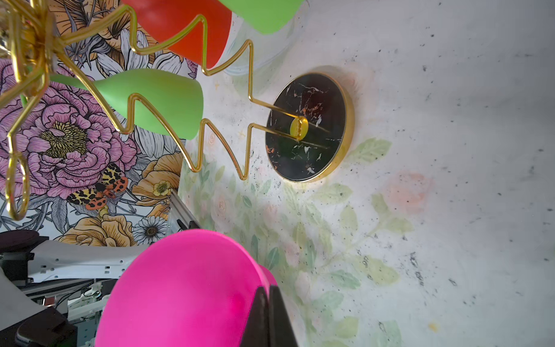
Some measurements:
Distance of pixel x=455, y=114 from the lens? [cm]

Approximately 21 centimetres.

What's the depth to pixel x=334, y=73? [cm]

Approximately 30 centimetres.

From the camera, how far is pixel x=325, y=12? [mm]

Approximately 322 millimetres.

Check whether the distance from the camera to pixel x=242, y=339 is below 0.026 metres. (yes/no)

No.

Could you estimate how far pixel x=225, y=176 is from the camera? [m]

Approximately 0.50 metres.

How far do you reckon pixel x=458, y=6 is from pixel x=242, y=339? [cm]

Approximately 32 centimetres.

